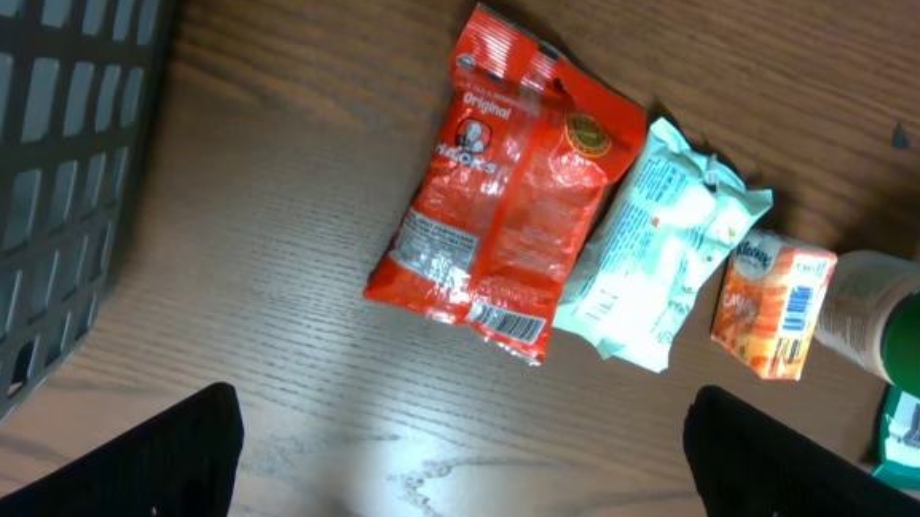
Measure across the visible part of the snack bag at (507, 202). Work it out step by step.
Physical size ~ 15.0 cm
Edge pixels: (462, 322), (563, 57)
Apparent size = sqrt((563 - 462)**2 + (322 - 57)**2) = 284 px
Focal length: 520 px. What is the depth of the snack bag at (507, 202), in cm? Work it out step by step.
Depth = focal length * physical size / apparent size = 520 * 15.0 / 284 = 27.5 cm
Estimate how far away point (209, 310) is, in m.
0.300
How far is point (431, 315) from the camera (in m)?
0.286
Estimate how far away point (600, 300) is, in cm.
29.1
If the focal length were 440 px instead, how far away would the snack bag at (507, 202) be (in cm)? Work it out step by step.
Depth = focal length * physical size / apparent size = 440 * 15.0 / 284 = 23.2 cm
